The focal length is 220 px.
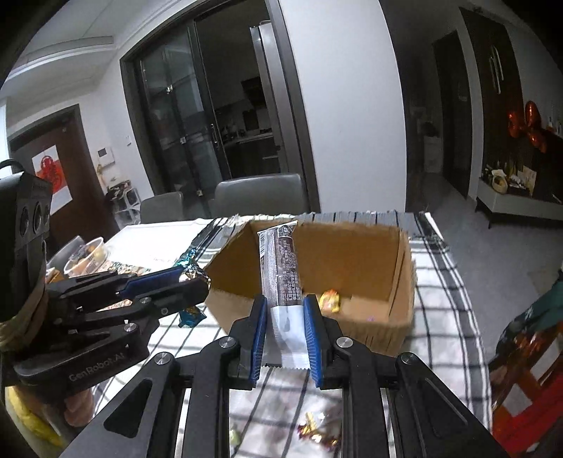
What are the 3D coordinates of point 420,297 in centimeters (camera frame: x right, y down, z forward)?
(23.7, 9.6, 31.8)

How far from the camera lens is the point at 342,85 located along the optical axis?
0.96 m

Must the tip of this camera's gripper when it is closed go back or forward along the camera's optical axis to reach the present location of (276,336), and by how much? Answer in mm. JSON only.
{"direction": "back", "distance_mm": 18}

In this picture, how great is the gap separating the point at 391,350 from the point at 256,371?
0.494 ft

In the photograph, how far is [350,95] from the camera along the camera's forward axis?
982 mm

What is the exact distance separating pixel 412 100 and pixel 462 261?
2.66 metres

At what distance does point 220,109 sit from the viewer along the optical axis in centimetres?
322.1

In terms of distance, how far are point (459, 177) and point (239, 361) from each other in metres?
3.10

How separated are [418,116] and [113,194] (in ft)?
13.48

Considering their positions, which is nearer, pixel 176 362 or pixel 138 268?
pixel 176 362

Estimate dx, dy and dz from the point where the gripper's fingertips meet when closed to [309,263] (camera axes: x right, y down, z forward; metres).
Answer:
(0.038, -0.004, 0.208)

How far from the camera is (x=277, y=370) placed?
0.27m

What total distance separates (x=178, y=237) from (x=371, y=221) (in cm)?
63.3

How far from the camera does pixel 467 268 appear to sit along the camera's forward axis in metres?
1.15

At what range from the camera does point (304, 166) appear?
1.33 meters

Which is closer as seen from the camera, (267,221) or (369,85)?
(267,221)

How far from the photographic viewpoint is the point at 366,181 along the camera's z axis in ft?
4.17

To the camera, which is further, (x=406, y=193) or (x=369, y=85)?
(x=406, y=193)

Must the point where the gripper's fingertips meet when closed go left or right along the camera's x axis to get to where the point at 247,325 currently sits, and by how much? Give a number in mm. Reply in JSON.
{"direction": "left", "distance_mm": 18}

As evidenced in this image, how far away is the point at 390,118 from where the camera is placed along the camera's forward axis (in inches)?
39.00

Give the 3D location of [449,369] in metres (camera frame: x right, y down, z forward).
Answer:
(0.229, 0.176, 0.197)

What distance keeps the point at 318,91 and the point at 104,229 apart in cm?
232.9

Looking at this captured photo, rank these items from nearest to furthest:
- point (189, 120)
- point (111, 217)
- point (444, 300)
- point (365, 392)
point (365, 392), point (444, 300), point (189, 120), point (111, 217)

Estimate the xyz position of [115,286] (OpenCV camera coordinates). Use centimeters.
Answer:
(-12.8, 3.3, 12.4)

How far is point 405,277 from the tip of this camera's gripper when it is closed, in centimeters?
13.9

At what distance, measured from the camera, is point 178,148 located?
62.71 inches

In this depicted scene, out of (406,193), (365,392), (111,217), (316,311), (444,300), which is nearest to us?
(365,392)
